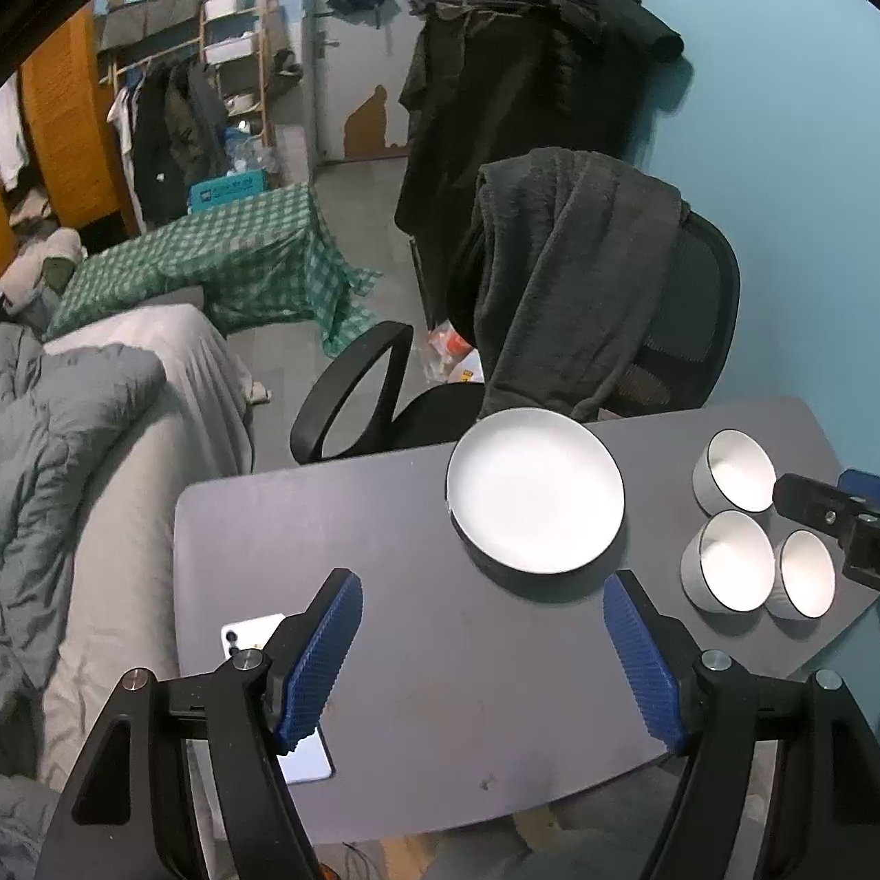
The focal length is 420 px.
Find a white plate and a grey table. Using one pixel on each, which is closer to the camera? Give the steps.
White plate: at (535, 489), depth ≈ 43.1 cm
Grey table: at (415, 675), depth ≈ 33.8 cm
Comparison: 33.8 < 43.1
Closer to the camera: grey table
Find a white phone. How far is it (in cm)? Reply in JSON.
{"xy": [307, 762], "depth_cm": 27.8}
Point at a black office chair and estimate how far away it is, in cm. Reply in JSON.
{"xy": [683, 324], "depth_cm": 55.5}
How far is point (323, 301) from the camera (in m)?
1.314
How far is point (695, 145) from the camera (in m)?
0.638
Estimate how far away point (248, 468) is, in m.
1.116
